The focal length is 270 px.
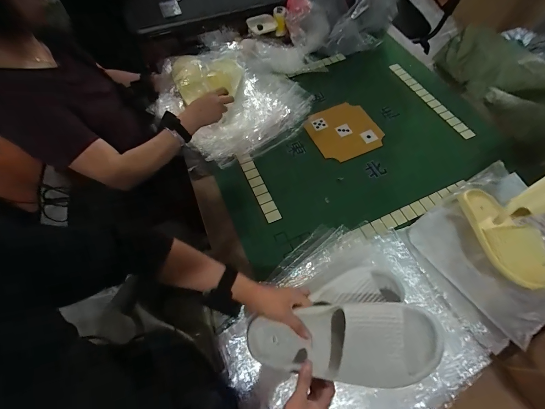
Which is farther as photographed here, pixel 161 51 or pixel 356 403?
pixel 161 51

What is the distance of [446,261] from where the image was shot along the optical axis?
65.5cm

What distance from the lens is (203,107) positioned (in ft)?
2.217

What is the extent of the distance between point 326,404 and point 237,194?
20.47 inches

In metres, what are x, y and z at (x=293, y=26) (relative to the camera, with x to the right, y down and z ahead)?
(0.076, -0.635, 0.973)

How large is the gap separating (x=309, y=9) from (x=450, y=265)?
94.6 centimetres

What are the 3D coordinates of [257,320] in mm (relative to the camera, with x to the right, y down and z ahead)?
(-26, 192, 455)

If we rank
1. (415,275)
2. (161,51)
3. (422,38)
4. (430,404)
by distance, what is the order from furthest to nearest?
(422,38), (161,51), (415,275), (430,404)

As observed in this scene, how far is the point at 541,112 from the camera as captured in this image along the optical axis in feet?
2.409

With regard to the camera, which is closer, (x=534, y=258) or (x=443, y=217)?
(x=534, y=258)

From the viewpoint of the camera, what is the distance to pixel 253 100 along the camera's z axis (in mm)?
870

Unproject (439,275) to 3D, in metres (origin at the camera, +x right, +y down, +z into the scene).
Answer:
(0.387, 0.165, 0.636)

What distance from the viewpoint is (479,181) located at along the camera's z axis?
0.722 m

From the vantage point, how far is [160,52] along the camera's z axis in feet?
3.543

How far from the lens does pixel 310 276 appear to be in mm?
631

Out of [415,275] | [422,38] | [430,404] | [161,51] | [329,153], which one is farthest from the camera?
[422,38]

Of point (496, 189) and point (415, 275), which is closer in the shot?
point (415, 275)

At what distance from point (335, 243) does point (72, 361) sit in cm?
64.1

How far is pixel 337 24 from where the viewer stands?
909 millimetres

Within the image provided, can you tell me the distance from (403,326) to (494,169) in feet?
1.939

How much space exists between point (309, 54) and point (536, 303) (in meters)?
0.944

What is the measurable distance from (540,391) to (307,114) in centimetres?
81.3

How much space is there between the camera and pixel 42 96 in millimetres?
560
